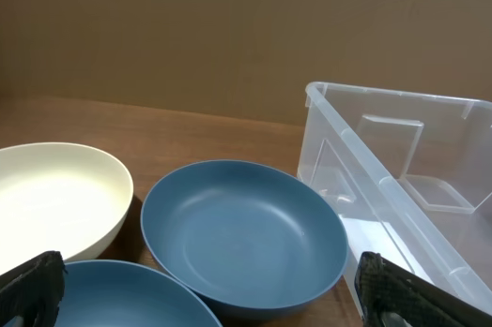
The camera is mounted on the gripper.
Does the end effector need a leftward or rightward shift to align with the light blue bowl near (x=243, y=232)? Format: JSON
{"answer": "right"}
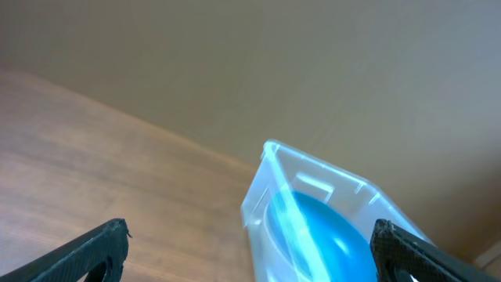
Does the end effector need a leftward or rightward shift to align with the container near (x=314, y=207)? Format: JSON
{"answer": "right"}
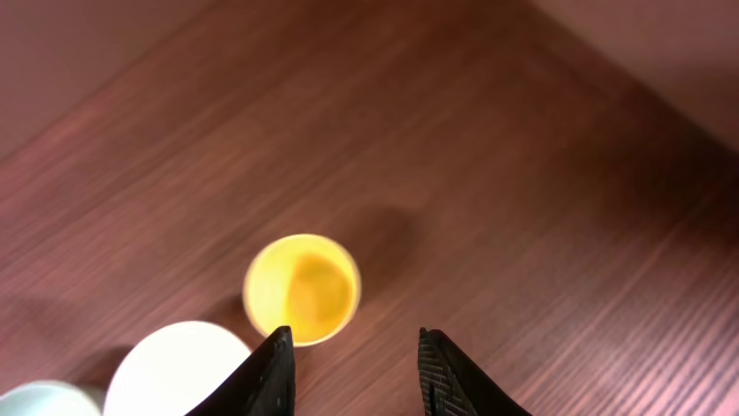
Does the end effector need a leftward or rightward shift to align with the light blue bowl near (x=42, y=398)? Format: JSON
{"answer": "left"}
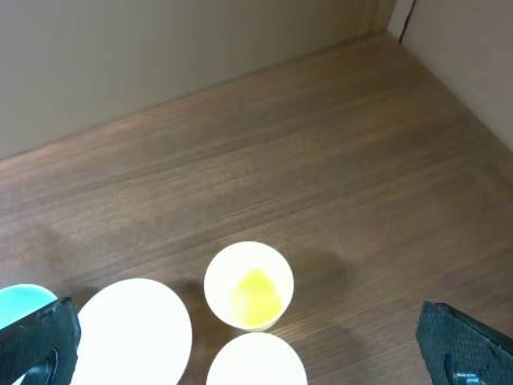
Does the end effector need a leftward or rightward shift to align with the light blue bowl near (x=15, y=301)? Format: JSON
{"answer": "left"}
